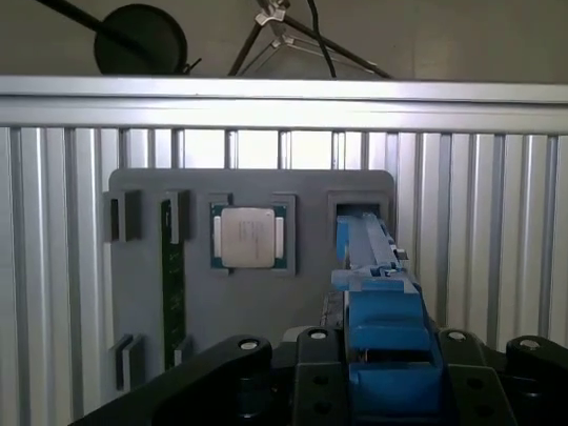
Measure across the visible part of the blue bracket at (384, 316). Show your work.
Physical span ≈ 2.3 cm
Endpoints: (347, 322), (425, 310)
Span in the image = √((425 − 347)² + (322 − 310)²) = 79 px
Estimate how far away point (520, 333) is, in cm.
31.7
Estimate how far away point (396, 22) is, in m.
1.11
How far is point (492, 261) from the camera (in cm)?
31.5
